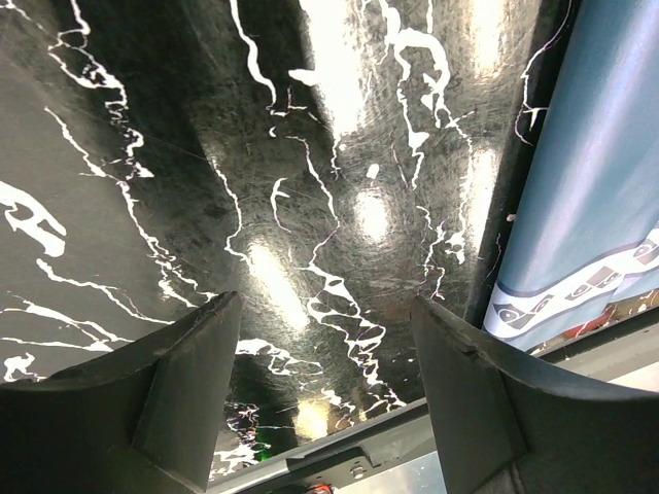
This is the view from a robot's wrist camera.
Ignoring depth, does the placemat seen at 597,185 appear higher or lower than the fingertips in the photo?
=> higher
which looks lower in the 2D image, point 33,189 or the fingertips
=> the fingertips
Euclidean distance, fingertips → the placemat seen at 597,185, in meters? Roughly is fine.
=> 0.14
